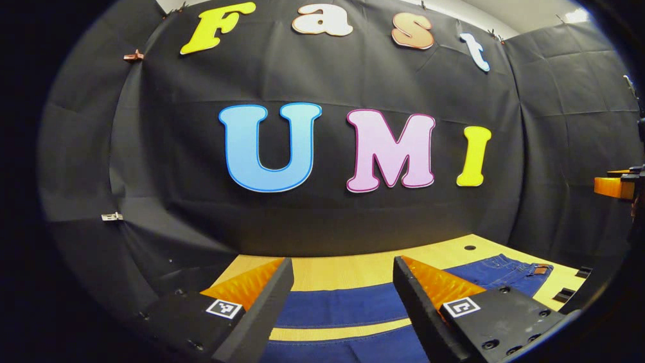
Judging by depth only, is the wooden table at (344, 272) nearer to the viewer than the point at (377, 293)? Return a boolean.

False

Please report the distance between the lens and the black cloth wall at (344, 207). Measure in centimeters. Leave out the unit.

69.7

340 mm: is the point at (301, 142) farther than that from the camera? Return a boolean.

True

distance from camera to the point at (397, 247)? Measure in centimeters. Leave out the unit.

74.9

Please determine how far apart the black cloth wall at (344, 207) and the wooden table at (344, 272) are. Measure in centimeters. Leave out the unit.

26.1

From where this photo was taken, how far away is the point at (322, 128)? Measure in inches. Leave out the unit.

25.3

